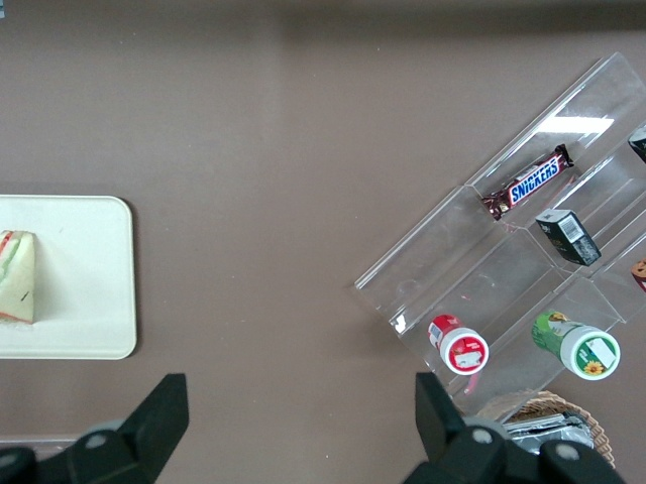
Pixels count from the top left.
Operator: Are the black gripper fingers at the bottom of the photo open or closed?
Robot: Open, spread wide apart
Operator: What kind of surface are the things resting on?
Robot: A plain grayish-brown surface
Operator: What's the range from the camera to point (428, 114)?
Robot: 59.8 centimetres
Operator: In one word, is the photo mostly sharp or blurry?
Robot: Sharp
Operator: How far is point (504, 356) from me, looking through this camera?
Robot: 59.6 centimetres
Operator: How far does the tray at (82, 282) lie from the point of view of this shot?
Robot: 62.0 centimetres
